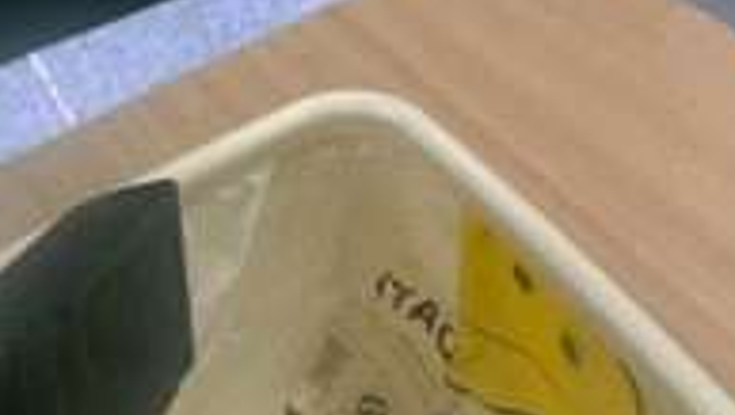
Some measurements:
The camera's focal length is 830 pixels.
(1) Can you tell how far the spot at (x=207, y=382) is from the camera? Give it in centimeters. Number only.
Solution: 24.7
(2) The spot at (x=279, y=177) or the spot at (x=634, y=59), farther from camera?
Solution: spot at (x=634, y=59)
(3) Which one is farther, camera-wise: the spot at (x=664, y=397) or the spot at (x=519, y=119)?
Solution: spot at (x=519, y=119)
